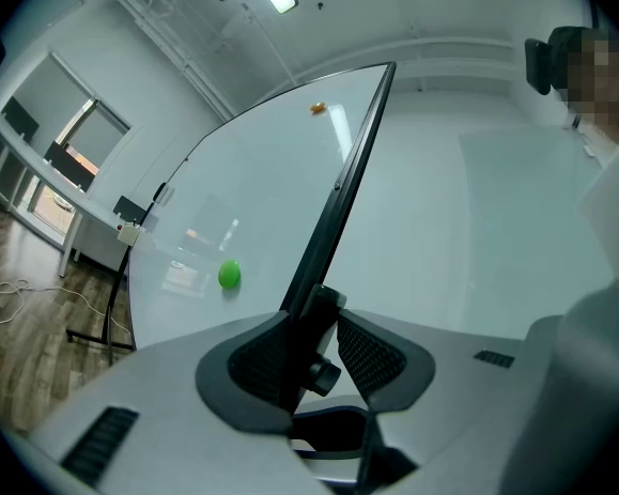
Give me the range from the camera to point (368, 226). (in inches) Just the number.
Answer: 32.8
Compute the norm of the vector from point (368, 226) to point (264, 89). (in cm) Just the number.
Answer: 256.4
